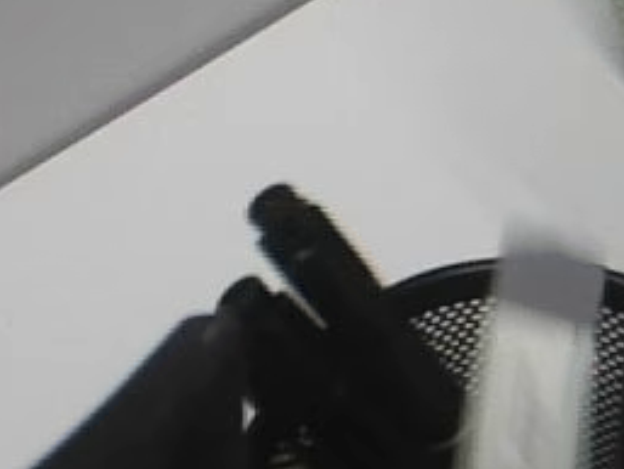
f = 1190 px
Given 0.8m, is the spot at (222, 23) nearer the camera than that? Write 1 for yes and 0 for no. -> 1
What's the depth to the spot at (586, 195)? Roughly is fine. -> 0.31m.
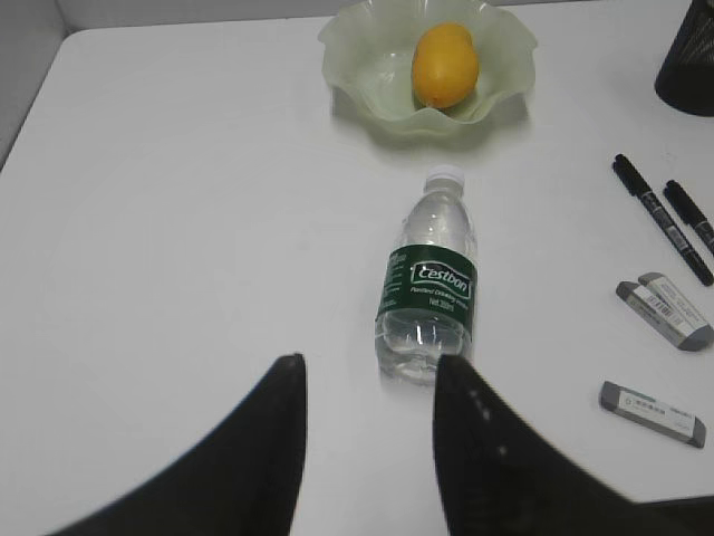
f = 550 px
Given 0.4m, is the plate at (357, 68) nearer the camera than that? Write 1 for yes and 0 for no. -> 0
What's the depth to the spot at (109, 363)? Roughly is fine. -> 0.38m.
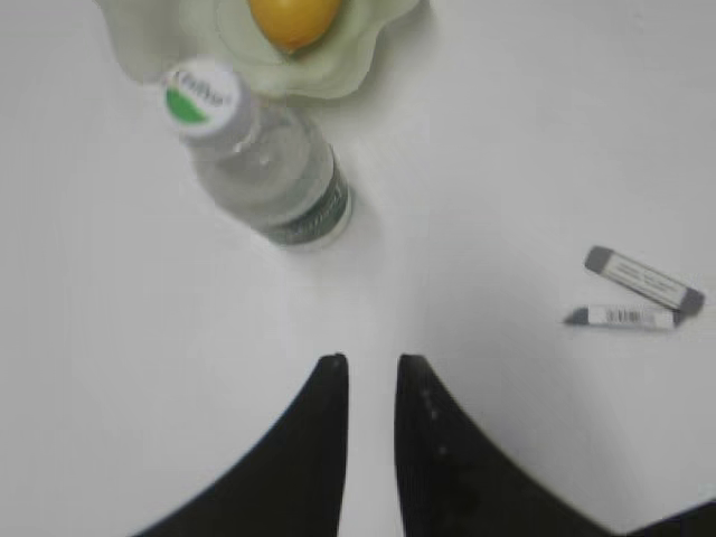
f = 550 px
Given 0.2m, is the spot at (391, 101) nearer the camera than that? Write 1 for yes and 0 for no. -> 0
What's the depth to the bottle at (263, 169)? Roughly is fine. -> 0.24m.
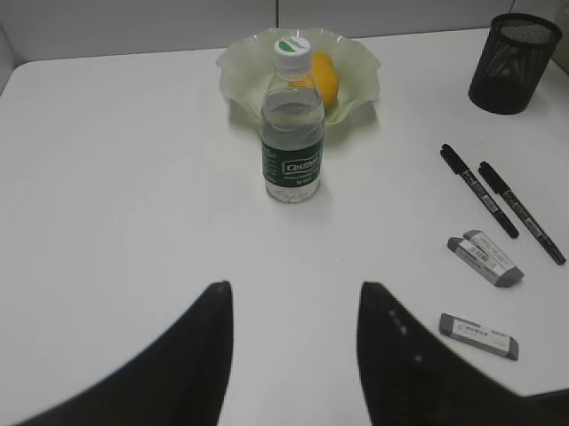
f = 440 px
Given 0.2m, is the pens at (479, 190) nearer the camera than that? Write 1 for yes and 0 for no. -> 0
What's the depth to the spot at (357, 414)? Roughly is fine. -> 0.33m.
